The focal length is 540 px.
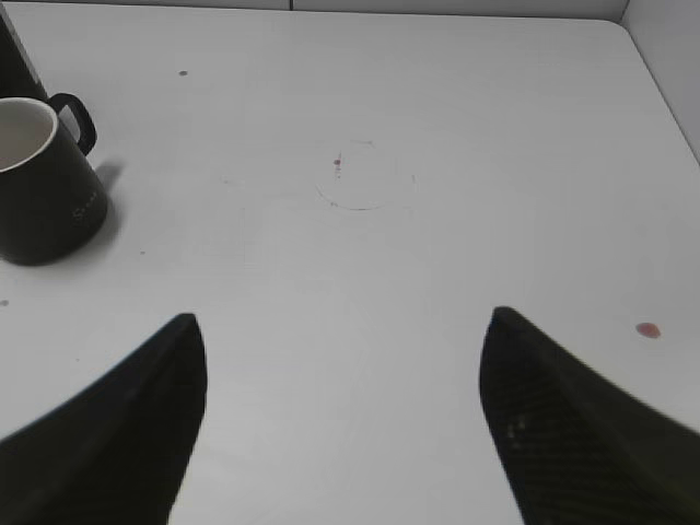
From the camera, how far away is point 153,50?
575 mm

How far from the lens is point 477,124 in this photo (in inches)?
19.77

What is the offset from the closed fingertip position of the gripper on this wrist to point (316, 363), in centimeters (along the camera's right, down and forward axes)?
(-2.2, 5.4, 23.1)

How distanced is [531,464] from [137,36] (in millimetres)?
621

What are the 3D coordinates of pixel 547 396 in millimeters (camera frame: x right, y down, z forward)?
(33, 26, 90)

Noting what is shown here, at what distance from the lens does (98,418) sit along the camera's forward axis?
0.256 feet

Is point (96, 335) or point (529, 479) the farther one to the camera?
point (96, 335)

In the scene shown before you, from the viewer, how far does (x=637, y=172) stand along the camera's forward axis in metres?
0.46

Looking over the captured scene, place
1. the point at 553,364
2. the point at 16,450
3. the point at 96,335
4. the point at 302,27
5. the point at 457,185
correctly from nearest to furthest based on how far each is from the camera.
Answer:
the point at 16,450 < the point at 553,364 < the point at 96,335 < the point at 457,185 < the point at 302,27

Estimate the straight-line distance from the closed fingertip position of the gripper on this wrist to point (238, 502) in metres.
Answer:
0.22

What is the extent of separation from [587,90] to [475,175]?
0.17 meters

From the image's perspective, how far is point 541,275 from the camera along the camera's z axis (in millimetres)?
395

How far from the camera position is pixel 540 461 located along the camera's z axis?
0.306ft

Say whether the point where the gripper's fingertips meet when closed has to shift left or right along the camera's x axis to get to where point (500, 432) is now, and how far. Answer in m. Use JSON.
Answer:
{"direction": "right", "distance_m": 0.032}

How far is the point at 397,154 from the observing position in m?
0.48

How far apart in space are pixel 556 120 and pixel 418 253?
210 mm

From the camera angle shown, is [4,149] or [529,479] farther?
[4,149]

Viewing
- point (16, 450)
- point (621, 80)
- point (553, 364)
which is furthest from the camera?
point (621, 80)

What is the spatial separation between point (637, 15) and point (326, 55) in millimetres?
341

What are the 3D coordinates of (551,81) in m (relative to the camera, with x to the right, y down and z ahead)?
(0.201, -0.162, 0.543)

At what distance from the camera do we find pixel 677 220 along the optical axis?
0.43 m

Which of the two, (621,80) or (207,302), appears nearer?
(207,302)

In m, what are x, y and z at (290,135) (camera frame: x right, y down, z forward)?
(-0.057, -0.099, 0.493)

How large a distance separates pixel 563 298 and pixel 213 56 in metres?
0.42

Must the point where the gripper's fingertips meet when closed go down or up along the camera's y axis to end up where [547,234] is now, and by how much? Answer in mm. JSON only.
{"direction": "up", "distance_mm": 32}

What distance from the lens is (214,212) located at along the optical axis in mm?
433

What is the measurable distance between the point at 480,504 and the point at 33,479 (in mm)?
286
